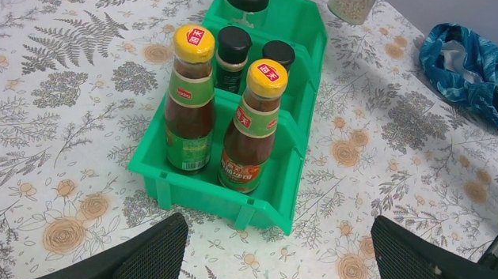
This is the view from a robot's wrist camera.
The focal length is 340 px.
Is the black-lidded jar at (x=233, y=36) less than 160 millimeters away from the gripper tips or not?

no

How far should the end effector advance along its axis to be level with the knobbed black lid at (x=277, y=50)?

about 302 millimeters

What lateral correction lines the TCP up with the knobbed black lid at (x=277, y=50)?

left 8 millimeters

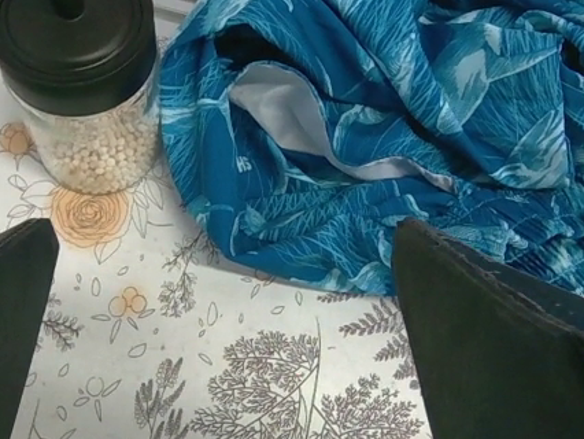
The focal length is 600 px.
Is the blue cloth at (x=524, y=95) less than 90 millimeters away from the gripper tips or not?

no

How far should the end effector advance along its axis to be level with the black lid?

about 92 millimeters

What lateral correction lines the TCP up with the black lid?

left 54 millimeters

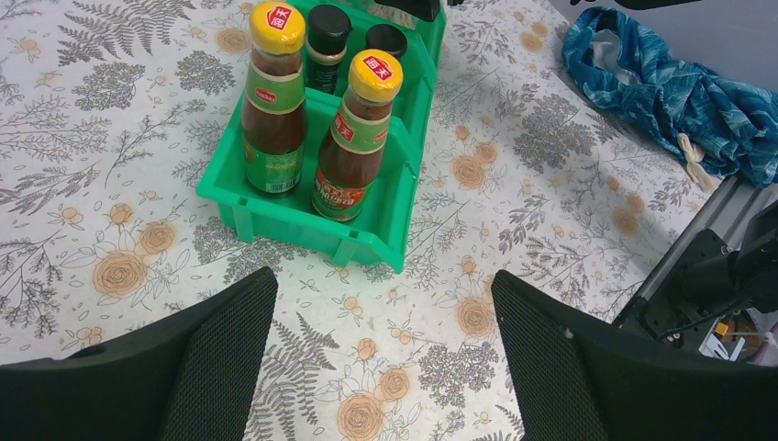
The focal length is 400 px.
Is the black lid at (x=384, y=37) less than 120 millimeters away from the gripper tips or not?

no

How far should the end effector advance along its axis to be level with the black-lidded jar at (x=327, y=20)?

about 294 millimeters

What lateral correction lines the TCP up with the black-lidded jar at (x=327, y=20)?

left 56 millimeters

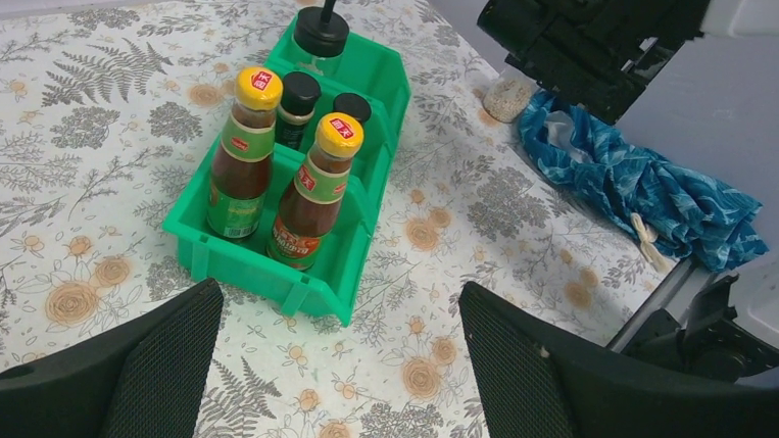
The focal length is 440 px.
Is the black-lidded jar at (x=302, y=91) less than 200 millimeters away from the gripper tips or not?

no

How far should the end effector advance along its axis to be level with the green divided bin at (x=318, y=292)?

about 116 millimeters

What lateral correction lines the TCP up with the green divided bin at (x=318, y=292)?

left 23 millimeters

